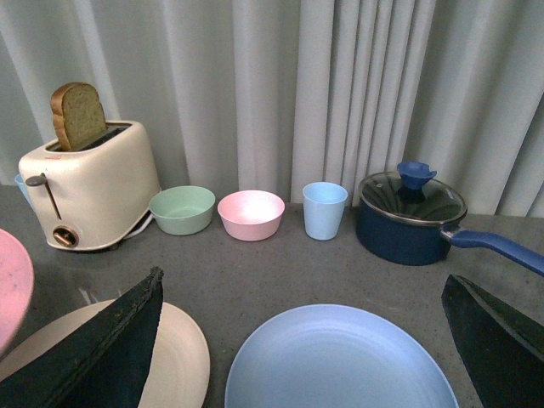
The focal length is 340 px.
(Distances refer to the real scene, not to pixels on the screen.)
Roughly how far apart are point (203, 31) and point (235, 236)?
0.345 m

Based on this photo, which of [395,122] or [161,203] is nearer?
[395,122]

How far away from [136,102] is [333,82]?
1.208 feet

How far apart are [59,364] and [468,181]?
0.733 metres

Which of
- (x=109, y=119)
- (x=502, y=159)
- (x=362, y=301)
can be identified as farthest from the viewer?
(x=109, y=119)

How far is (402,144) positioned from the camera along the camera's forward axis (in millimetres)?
605

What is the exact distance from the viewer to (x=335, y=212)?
1.793 ft

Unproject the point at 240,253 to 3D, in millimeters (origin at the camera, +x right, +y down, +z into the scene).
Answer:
(-51, 74, 549)

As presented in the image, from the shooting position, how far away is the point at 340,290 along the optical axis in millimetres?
482

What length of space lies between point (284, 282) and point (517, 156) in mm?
483

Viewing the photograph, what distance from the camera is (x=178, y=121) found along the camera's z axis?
650 millimetres

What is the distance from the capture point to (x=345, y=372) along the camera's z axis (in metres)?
0.368

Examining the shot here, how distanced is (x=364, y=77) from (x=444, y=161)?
0.213m

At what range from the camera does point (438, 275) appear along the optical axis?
50.8 cm

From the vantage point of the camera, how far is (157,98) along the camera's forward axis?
0.642m

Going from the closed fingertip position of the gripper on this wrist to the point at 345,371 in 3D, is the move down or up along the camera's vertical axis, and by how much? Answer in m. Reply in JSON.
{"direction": "down", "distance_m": 0.156}

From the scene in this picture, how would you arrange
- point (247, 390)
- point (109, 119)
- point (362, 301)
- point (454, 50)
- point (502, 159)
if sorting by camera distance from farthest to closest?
1. point (109, 119)
2. point (502, 159)
3. point (454, 50)
4. point (362, 301)
5. point (247, 390)

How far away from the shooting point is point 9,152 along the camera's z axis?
0.723 meters

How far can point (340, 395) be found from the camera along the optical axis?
0.346 m

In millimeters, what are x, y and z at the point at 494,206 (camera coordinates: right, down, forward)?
(431, -4, 651)

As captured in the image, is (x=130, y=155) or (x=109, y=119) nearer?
(x=130, y=155)

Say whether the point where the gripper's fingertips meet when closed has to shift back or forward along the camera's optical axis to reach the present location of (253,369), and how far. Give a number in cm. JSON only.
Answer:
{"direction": "forward", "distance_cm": 25.9}

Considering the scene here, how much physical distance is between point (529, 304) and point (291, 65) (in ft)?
1.674

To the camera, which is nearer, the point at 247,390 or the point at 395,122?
the point at 247,390

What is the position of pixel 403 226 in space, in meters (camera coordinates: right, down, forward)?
(0.192, 0.027, 0.494)

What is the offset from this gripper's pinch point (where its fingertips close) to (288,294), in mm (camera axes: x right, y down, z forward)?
(15, 98, 374)

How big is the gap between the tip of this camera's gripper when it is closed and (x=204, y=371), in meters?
0.298
